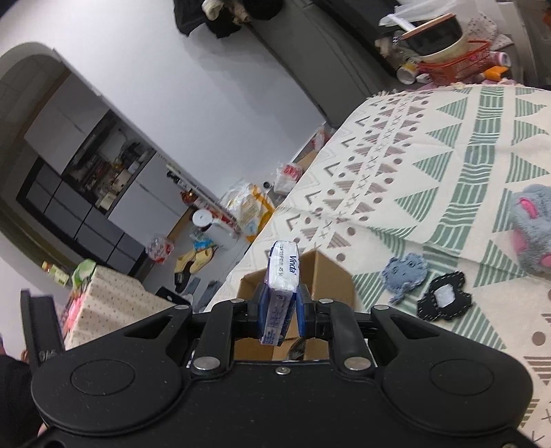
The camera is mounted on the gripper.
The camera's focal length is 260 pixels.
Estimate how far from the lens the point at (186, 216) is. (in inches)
Approximately 96.8 inches.

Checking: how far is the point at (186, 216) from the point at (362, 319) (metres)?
About 2.577 metres, straight-line.

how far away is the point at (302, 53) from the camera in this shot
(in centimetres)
121.4 centimetres, roughly.

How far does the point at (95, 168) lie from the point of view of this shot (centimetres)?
220.1 centimetres.

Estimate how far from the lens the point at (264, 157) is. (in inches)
About 58.8 inches.

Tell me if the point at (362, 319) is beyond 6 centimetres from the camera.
yes

